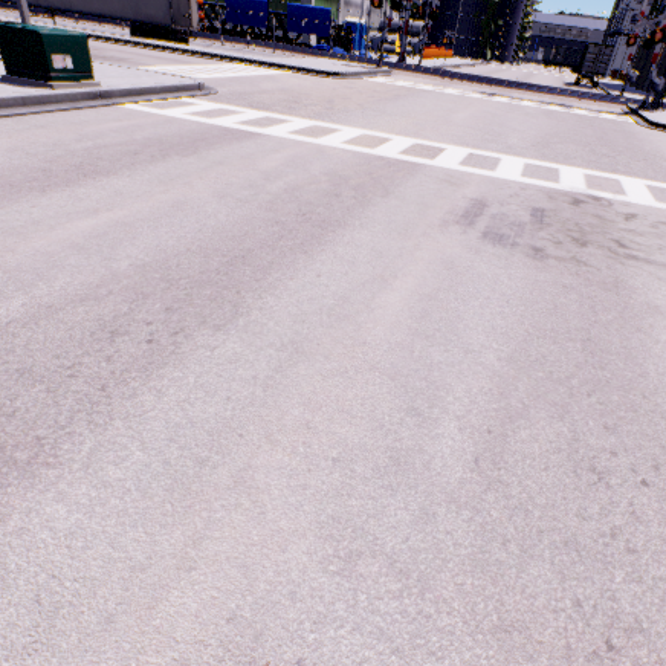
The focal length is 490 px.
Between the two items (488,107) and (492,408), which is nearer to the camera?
(492,408)

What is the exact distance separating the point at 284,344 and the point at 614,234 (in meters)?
6.35

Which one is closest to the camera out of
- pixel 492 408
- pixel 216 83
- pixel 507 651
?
pixel 507 651

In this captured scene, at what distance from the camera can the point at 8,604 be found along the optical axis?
2107 millimetres

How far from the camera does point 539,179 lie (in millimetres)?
10839

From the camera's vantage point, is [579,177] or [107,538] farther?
[579,177]

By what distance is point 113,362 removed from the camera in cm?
374

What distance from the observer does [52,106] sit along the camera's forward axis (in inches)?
471

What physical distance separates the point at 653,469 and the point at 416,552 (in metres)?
1.87

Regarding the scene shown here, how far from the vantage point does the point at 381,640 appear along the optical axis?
201 centimetres

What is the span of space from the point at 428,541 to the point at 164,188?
6731 millimetres

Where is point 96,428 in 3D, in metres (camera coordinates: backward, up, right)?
(-3.11, -0.61, -1.46)

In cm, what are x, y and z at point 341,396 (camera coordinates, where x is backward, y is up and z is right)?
(-357, -48, 7)

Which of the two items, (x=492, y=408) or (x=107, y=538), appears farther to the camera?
(x=492, y=408)

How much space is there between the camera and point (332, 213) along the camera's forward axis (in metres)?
7.38

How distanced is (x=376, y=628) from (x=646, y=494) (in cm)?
201

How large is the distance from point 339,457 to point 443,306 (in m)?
2.51

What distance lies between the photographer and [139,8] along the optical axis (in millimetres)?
33507

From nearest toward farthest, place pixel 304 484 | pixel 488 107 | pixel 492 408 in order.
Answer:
pixel 304 484
pixel 492 408
pixel 488 107

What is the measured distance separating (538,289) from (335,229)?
2.74 meters

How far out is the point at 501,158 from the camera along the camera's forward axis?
1258cm

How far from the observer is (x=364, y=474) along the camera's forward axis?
9.50 feet

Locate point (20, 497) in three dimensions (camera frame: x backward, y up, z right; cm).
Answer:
(-262, -88, -164)
